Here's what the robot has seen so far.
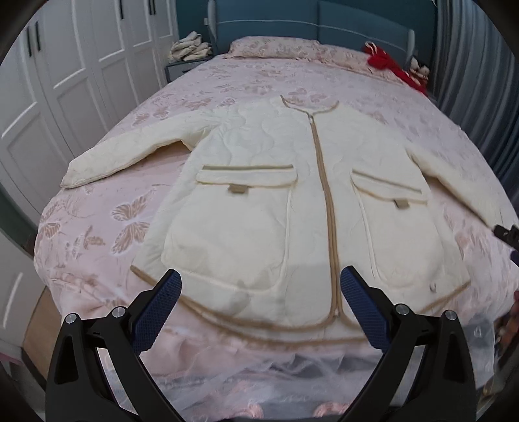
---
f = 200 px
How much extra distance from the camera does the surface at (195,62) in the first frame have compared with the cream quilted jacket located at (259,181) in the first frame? 1074 mm.
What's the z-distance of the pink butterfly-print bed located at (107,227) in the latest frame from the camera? 275 mm.
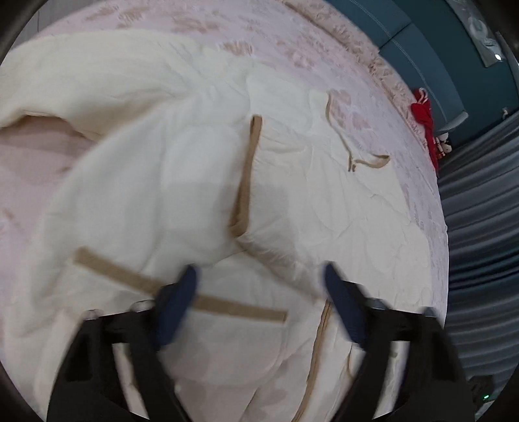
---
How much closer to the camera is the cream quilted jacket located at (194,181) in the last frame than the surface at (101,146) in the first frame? 268 mm.
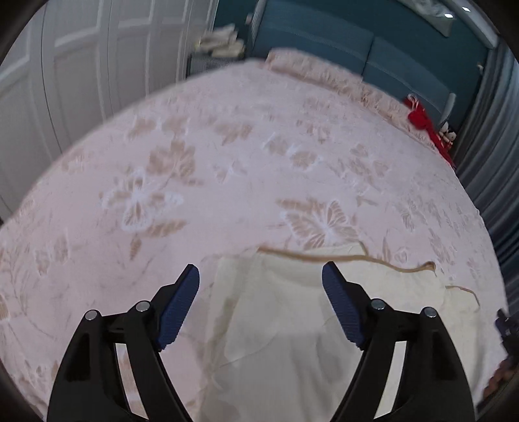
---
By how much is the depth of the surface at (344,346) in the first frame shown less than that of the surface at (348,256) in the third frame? 63 mm.
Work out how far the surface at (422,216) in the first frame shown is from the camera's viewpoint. 258 mm.
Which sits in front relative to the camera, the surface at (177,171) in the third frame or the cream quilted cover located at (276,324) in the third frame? The cream quilted cover located at (276,324) in the third frame.
